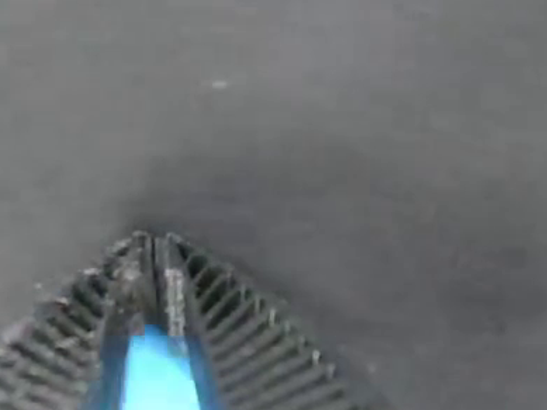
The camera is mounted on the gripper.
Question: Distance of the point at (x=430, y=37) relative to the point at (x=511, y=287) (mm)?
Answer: 57

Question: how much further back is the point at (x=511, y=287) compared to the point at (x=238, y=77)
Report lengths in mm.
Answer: 26

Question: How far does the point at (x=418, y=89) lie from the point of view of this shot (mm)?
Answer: 126

